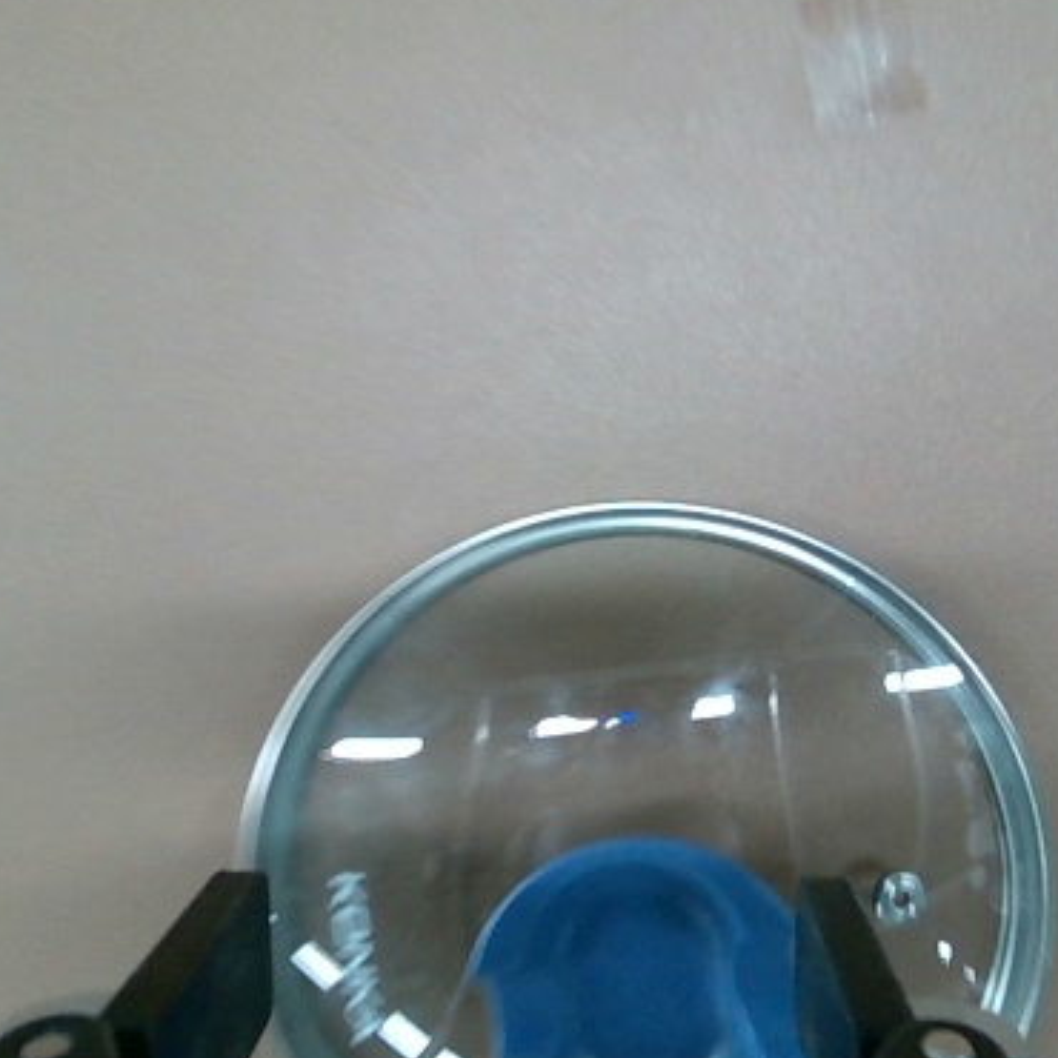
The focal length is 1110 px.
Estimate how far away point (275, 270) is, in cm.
23.7
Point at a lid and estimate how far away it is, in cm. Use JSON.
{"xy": [547, 796], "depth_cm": 23.9}
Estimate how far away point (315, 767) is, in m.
0.240
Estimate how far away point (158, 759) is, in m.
0.243
